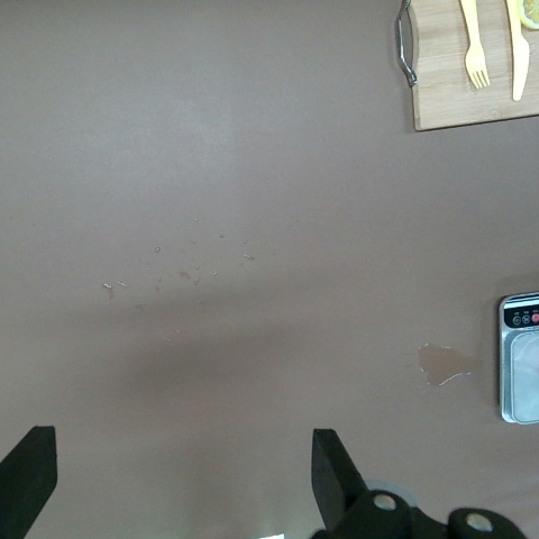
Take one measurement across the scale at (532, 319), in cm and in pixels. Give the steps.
True size ≈ 20.3 cm
Edges: (533, 292), (533, 422)
Apparent size = 422 - 292 = 130 px
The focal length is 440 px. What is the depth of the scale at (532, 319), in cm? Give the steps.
Distance = focal length × true size / apparent size = 440 × 20.3 / 130 = 68.7 cm
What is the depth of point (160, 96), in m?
0.574
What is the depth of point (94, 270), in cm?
61.1
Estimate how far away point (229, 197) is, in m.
0.603
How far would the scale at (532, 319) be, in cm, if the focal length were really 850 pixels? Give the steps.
Distance = focal length × true size / apparent size = 850 × 20.3 / 130 = 132.7 cm
